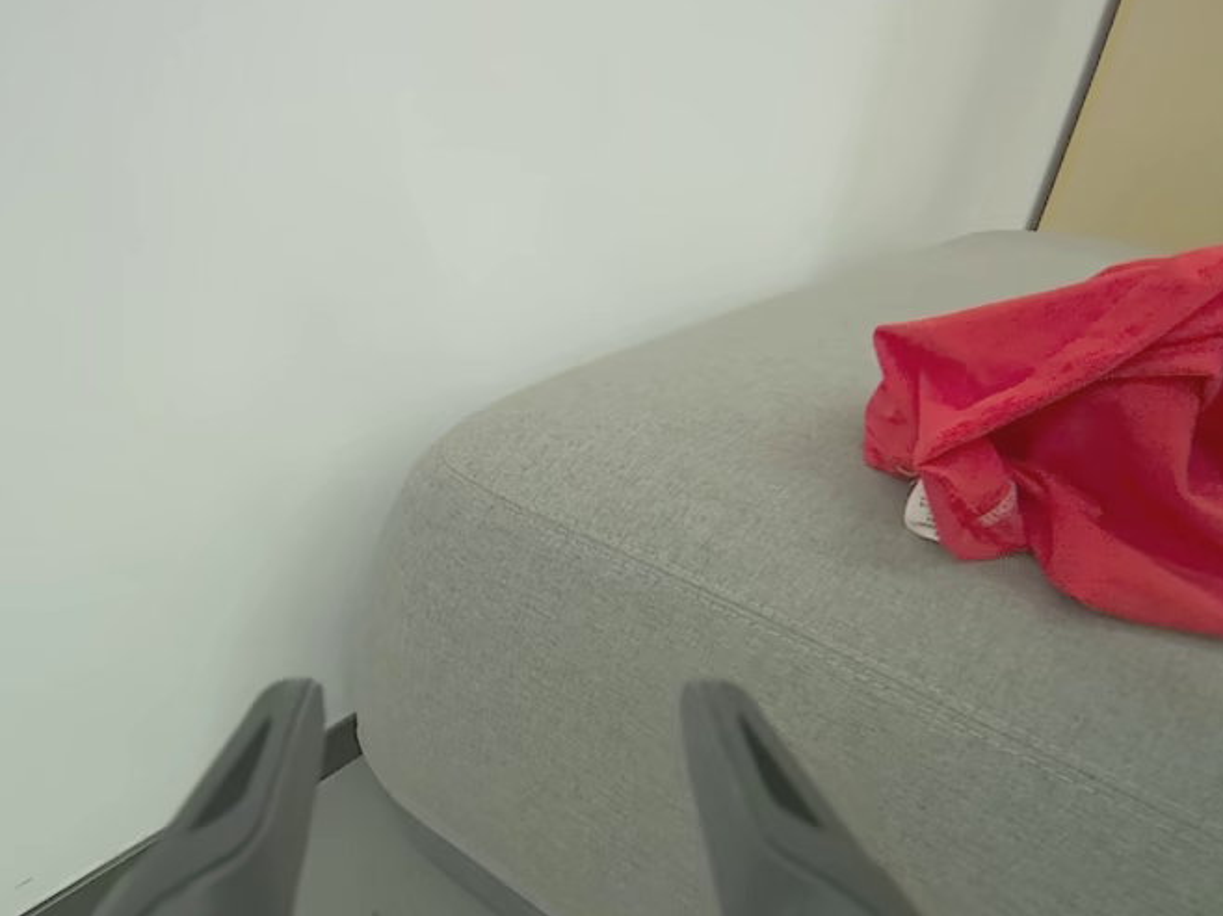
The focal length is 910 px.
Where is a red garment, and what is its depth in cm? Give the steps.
Pixel: (1110, 415)
Opposite edges: (1096, 607), (1136, 262)
Apparent size = √((1136 - 1096)² + (607 - 262)²) = 347 px
True size ≈ 12.4 cm
Depth = focal length · true size / apparent size = 910 · 12.4 / 347 = 32.5 cm
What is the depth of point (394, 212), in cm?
51.4
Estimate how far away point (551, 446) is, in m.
0.453
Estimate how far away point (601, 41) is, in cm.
57.2
